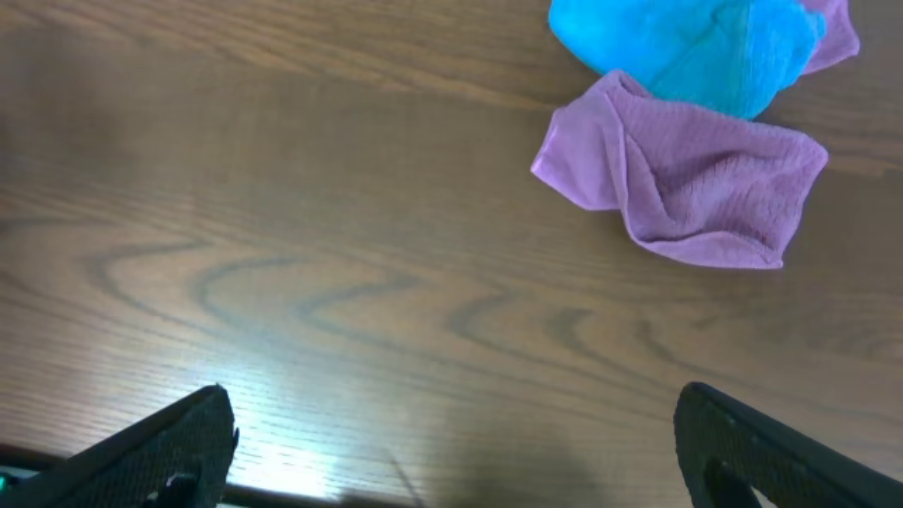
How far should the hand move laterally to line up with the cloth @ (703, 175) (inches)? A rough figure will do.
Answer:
9 inches right
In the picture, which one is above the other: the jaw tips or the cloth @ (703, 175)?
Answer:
the cloth @ (703, 175)
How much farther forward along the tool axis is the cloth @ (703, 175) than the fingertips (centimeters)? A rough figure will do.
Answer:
around 32 centimeters
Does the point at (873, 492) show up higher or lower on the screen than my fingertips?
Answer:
lower
